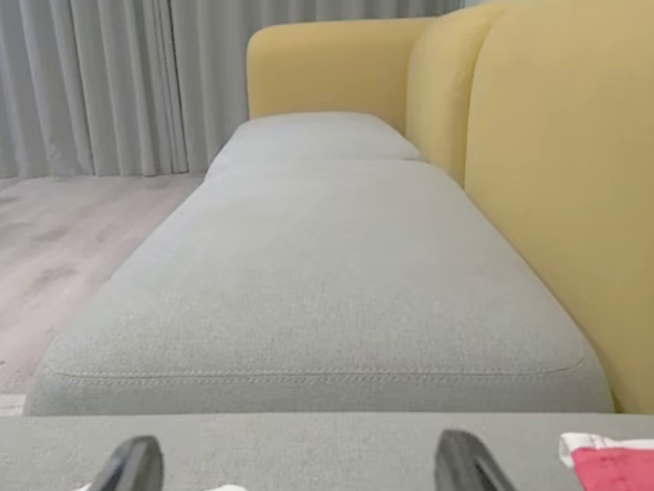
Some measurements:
pixel (x=444, y=108) depth (from camera):
177 centimetres
pixel (x=650, y=409) depth:
62 centimetres
pixel (x=85, y=328) z-depth:
68 centimetres
distance between pixel (x=444, y=108) and pixel (x=413, y=157):
14 centimetres
distance from pixel (x=58, y=121) to pixel (x=650, y=409):
367 centimetres
pixel (x=85, y=248) depth (from camera):
233 centimetres
